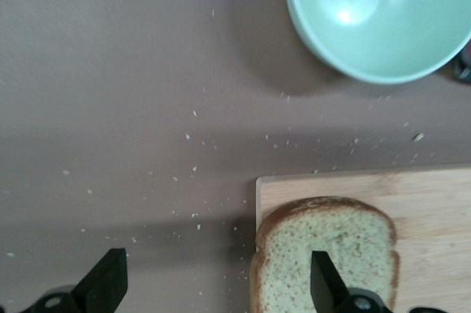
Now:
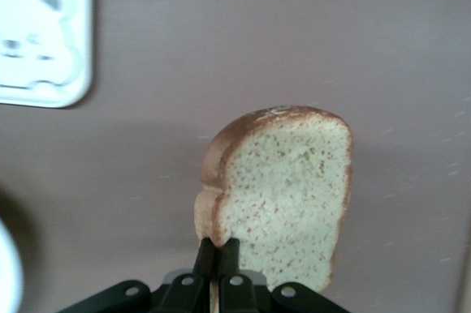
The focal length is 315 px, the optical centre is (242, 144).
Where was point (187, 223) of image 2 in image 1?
out of view
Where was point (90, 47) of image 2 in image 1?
out of view
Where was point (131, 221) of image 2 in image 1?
out of view
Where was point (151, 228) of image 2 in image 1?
out of view
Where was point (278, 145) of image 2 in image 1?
moved
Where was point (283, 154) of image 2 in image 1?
moved
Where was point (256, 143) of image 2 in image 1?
moved
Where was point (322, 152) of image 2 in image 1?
moved
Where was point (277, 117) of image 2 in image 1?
moved
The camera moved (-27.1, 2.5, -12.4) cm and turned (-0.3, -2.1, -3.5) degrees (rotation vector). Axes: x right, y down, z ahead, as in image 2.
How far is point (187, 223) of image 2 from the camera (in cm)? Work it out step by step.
Same point in image 1: out of view, so can't triangulate
Estimated depth: about 34.0 cm
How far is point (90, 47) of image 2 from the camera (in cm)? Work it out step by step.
Same point in image 1: out of view, so can't triangulate
Estimated depth: about 29.5 cm
